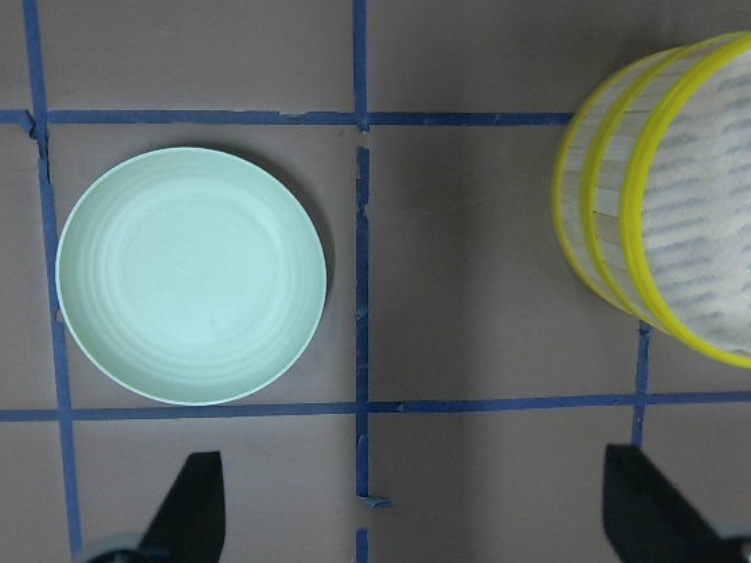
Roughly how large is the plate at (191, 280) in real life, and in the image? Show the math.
Physical size ≈ 20.1 cm
Opposite edges: (57, 276), (325, 276)
Size in pixels = 325 - 57 = 268 px
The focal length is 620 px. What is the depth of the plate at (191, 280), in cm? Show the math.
Distance = focal length * physical size / size in pixels = 620 * 20.1 / 268 = 46.5 cm
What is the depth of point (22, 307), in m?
0.492
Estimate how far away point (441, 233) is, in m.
0.506
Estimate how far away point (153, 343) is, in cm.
49.8
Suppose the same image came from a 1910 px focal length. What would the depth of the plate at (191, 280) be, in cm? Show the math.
Distance = focal length * physical size / size in pixels = 1910 * 20.1 / 268 = 143.2 cm
